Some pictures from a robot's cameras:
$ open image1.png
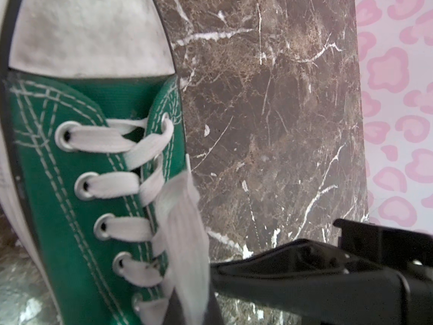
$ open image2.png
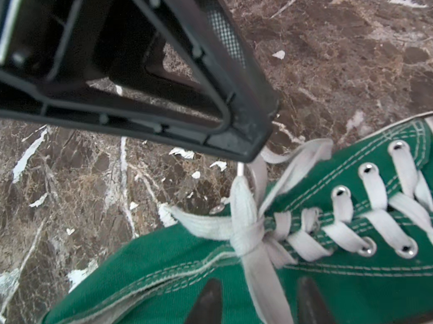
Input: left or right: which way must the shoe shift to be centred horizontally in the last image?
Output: left
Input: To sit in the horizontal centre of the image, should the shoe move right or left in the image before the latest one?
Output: right
